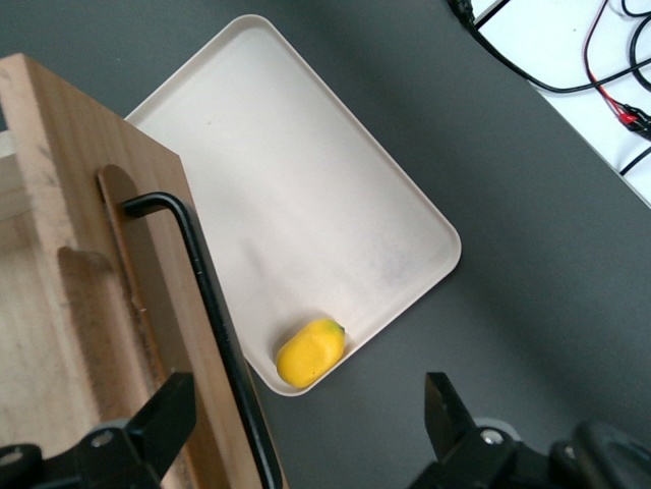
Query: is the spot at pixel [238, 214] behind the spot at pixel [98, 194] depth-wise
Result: Yes
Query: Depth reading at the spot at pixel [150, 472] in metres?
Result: 0.080 metres
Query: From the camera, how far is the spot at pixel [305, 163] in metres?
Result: 0.452 metres
